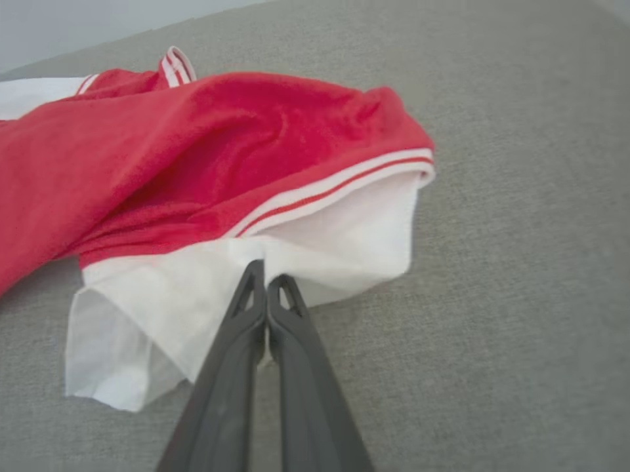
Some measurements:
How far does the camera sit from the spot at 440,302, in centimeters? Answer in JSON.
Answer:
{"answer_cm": 15}
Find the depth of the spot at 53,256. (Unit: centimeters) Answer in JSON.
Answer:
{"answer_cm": 14}
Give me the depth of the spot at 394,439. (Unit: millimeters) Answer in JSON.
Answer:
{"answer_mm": 117}
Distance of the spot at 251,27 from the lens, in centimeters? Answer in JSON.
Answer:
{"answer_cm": 29}
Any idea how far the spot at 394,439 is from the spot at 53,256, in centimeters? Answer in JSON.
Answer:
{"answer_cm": 17}
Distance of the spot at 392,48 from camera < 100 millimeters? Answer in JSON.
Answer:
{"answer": false}
